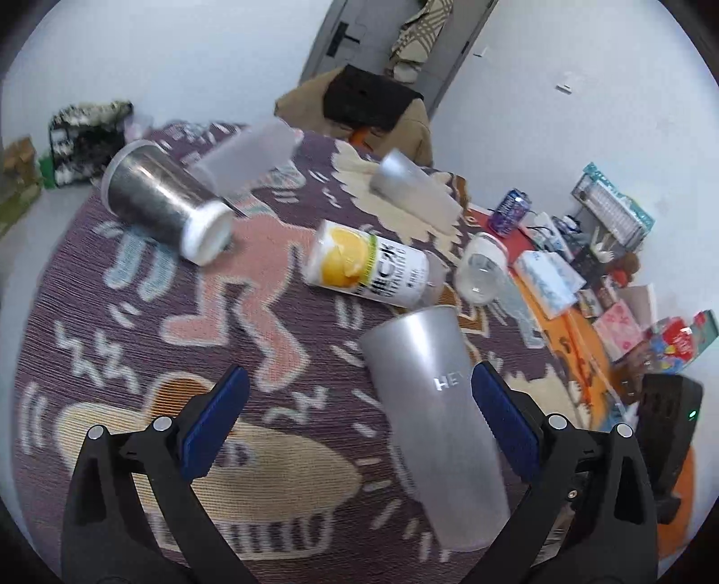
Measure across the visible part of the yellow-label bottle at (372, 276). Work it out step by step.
Physical size: about 5.9 cm
Opposite edges: (366, 298), (383, 238)
Size in the image = sqrt((383 - 366)^2 + (298 - 238)^2) = 62 px
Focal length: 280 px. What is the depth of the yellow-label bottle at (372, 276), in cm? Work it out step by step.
Distance = focal length * physical size / size in the image = 280 * 5.9 / 62 = 26.6 cm
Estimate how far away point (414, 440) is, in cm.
17.2
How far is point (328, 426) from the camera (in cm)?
19.0
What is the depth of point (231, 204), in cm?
30.4
